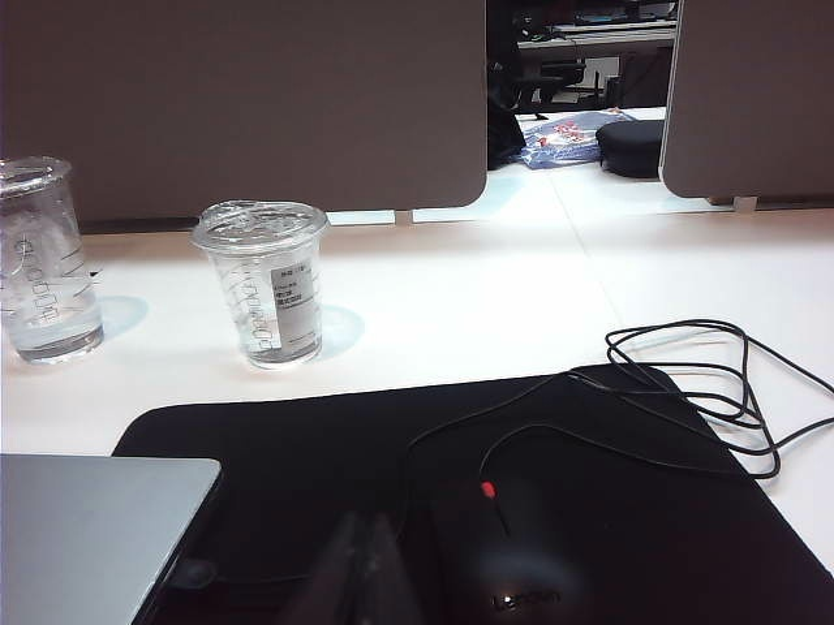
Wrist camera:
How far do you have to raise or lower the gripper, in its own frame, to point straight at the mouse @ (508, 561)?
For the arm to point straight at the mouse @ (508, 561), its up/down shift in the gripper's own frame is 13.5 cm down.
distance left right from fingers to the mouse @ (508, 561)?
Taken left-right from the claw, the mouse @ (508, 561) is located 4.2 cm right.
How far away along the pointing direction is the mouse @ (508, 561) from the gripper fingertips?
Only counting the approach direction, the mouse @ (508, 561) is forward of the fingertip plane by 9.4 cm.
